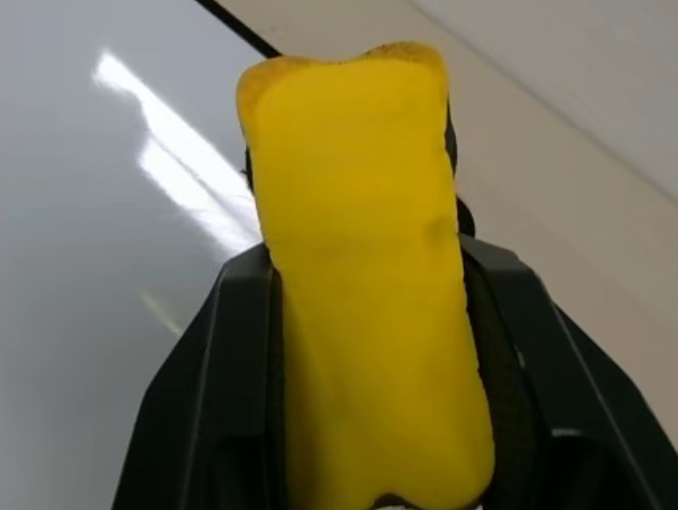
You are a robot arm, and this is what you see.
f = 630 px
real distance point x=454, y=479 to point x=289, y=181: 41mm.
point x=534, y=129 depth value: 251mm.
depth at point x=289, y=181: 83mm.
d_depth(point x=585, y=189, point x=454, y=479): 174mm.
